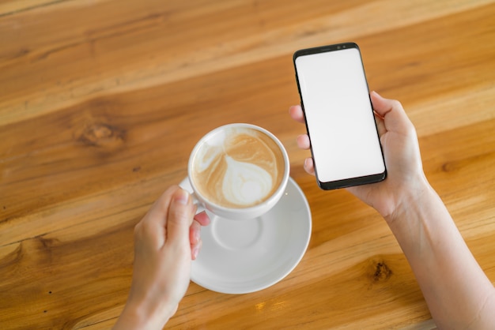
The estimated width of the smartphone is 7.1 cm.
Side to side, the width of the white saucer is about 13.8 cm.
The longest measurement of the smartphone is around 14.8 cm.
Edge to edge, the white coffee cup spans 9.8 cm.
